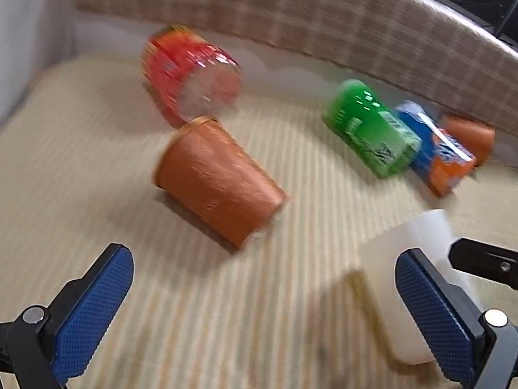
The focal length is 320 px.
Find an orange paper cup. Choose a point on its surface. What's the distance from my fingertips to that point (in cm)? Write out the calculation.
Where the fingertips would meet: pixel (260, 242), depth ≈ 13.1 cm
Orange paper cup: pixel (203, 169), depth ≈ 21.7 cm
Ahead = object depth - fingertip depth = 21.7 - 13.1 = 8.6 cm
Right of the fingertips ≈ -4.0 cm
Down from the fingertips ≈ -2.8 cm
Straight-line distance = sqrt(ahead^2 + right^2 + down^2) = sqrt(8.6^2 + (-4.0)^2 + (-2.8)^2) = 9.9 cm
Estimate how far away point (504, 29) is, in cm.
39.1
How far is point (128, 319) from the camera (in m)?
0.176
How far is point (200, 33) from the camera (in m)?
0.402
